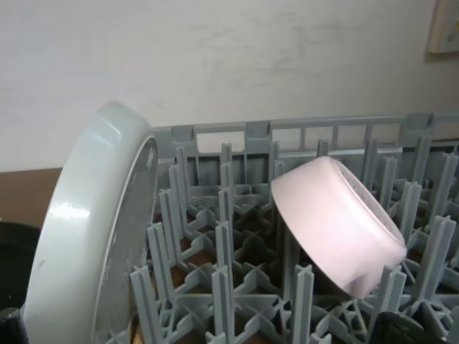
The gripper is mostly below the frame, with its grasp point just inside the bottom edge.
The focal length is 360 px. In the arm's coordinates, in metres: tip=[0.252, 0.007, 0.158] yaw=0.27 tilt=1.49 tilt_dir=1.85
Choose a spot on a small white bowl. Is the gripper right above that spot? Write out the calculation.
Small white bowl: pixel (344, 230)
Where the gripper would land: below the image
Gap right in the image ≈ 0.100 m
Gap up in the image ≈ 0.145 m
Image right, in the arm's axes = (cos(yaw), sin(yaw)) = (cos(0.27), sin(0.27)) = (0.964, 0.267)
Image up, in the arm's axes = (-sin(yaw), cos(yaw)) = (-0.267, 0.964)
Move = gap right × image right + gap up × image up = 0.100 × (0.964, 0.267) + 0.145 × (-0.267, 0.964) = (0.058, 0.166) m
New position = tip + move = (0.252, 0.007) + (0.058, 0.166) = (0.310, 0.173) m
Distance to move = √(0.058² + 0.166²) = 0.176 m
Lined up (within 0.02 m)? 0.176 ≥ 0.02, so no
